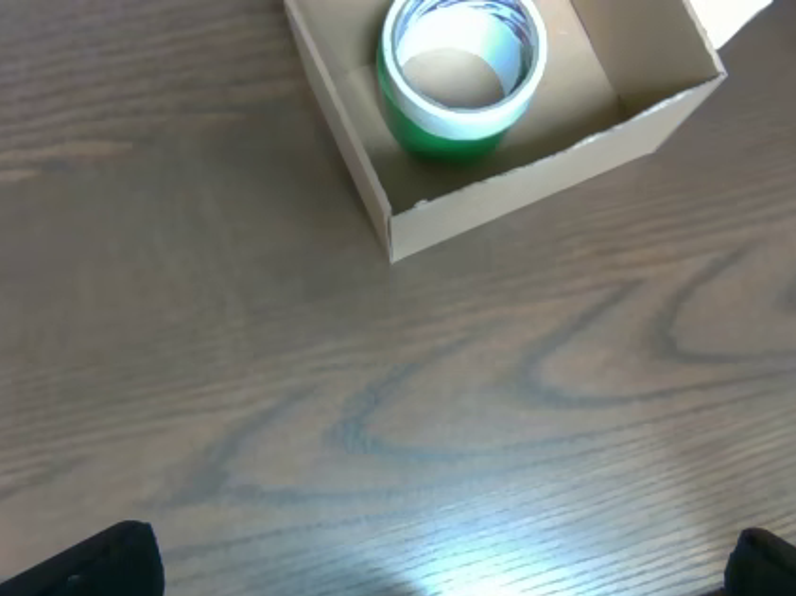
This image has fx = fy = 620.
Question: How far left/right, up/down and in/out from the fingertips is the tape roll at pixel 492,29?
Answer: Right by 3.2 cm, up by 7.9 cm, forward by 33.8 cm

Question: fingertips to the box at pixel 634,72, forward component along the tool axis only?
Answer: Around 35.0 cm

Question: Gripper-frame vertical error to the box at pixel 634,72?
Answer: Up by 5.5 cm

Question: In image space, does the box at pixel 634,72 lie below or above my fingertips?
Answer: Above

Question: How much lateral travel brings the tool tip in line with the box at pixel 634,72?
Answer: Right by 12.3 cm

